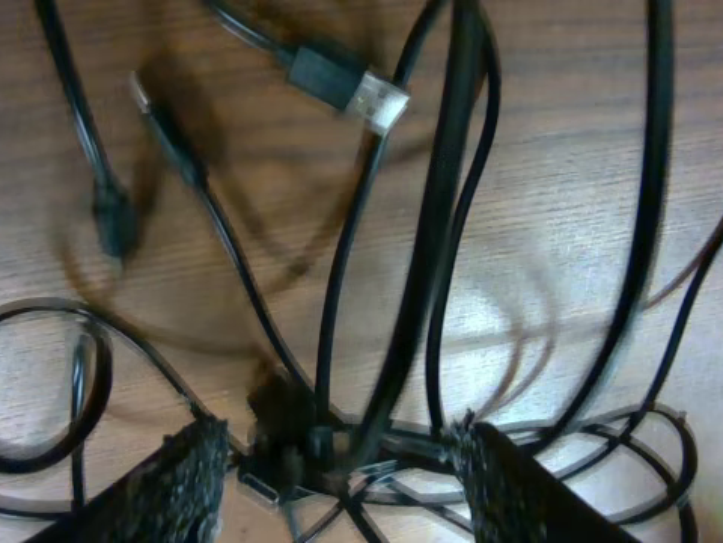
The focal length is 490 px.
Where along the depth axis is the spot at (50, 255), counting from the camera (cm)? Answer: 13.2 cm
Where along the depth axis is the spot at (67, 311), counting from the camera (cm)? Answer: 13.9 cm
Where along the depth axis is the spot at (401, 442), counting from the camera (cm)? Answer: 19.2 cm
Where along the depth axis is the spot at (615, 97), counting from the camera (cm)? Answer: 15.0 cm
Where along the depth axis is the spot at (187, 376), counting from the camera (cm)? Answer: 15.8 cm
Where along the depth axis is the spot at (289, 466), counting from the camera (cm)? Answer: 17.9 cm
